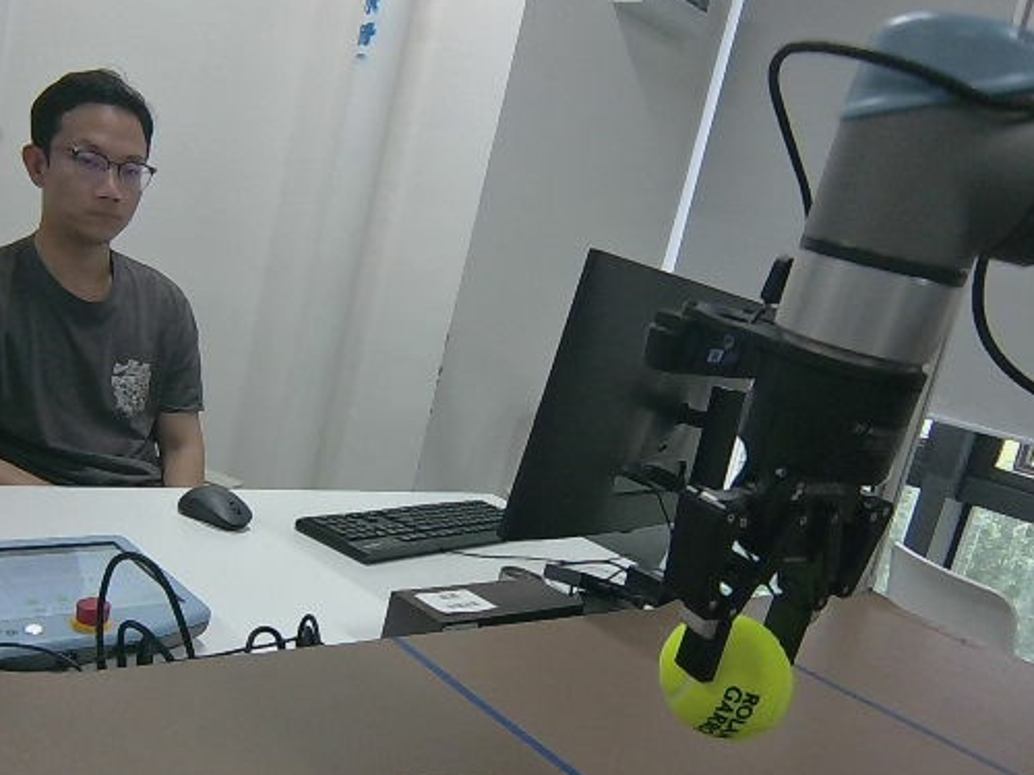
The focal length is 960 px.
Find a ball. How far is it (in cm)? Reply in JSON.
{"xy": [745, 703], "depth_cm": 49.7}
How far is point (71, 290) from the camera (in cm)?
156.9
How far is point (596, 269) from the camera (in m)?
0.957
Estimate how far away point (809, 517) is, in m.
0.458
